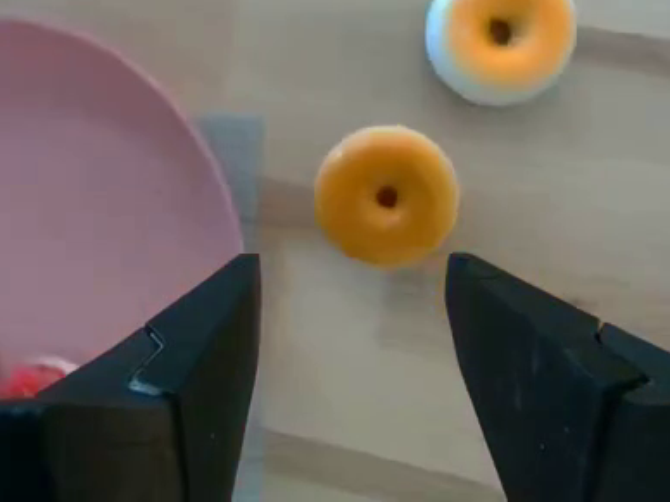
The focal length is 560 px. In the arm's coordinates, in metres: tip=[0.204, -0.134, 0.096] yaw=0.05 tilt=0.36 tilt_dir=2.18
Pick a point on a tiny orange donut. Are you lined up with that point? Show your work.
Tiny orange donut: pixel (385, 185)
Going straight down, the gripper lands at: (390, 228)
Gap right in the image ≈ -0.001 m
Gap up in the image ≈ 0.015 m
Image right, in the arm's axes = (cos(yaw), sin(yaw)) = (cos(0.05), sin(0.05)) = (0.999, 0.050)
Image up, in the arm's axes = (-sin(yaw), cos(yaw)) = (-0.050, 0.999)
Move = gap right × image right + gap up × image up = -0.001 × (0.999, 0.050) + 0.015 × (-0.050, 0.999) = (-0.002, 0.015) m
New position = tip + move = (0.204, -0.134) + (-0.002, 0.015) = (0.202, -0.119) m
Distance to move = √((-0.002)² + 0.015²) = 0.015 m
Lined up (within 0.02 m)? 0.015 < 0.02, so yes
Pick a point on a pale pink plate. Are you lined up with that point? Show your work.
Pale pink plate: pixel (6, 199)
Going straight down, the gripper lands at: (390, 228)
Gap right in the image ≈ -0.156 m
Gap up in the image ≈ 0.007 m
Image right, in the arm's axes = (cos(yaw), sin(yaw)) = (cos(0.05), sin(0.05)) = (0.999, 0.050)
Image up, in the arm's axes = (-sin(yaw), cos(yaw)) = (-0.050, 0.999)
Move = gap right × image right + gap up × image up = -0.156 × (0.999, 0.050) + 0.007 × (-0.050, 0.999) = (-0.156, -0.001) m
New position = tip + move = (0.204, -0.134) + (-0.156, -0.001) = (0.048, -0.135) m
Distance to move = √((-0.156)² + (-0.001)²) = 0.156 m
Lined up (within 0.02 m)? 0.156 ≥ 0.02, so no
